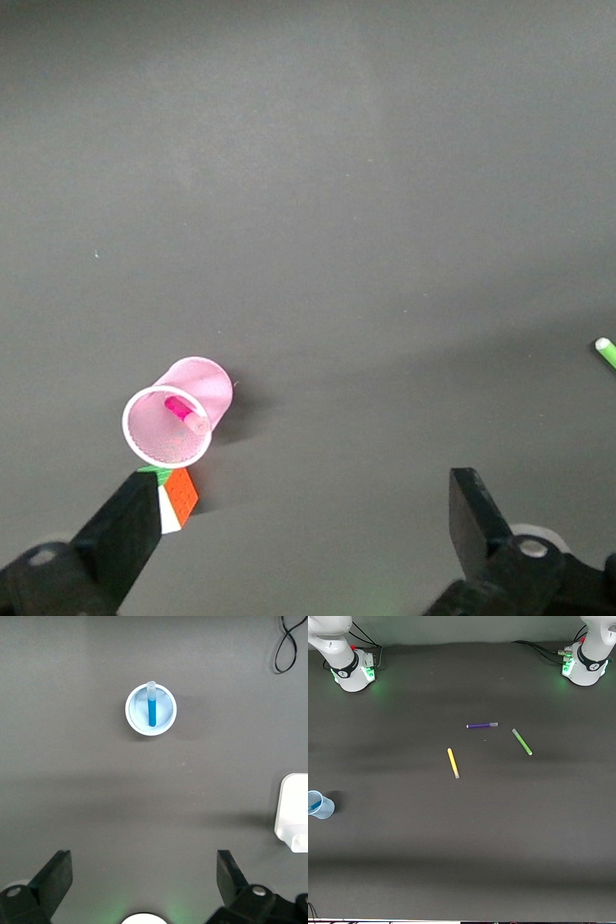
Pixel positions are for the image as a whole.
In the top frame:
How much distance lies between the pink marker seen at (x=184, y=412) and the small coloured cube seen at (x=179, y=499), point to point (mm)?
Roughly 133 mm in a straight line.
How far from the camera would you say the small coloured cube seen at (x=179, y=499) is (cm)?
Around 58.7 cm.
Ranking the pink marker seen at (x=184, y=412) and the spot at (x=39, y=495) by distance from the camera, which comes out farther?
Probably the spot at (x=39, y=495).
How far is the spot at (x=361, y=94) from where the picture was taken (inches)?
19.4 in.
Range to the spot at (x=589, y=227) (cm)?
The depth is 49.2 cm.
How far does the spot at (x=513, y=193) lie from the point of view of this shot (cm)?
Roughly 49.5 cm.
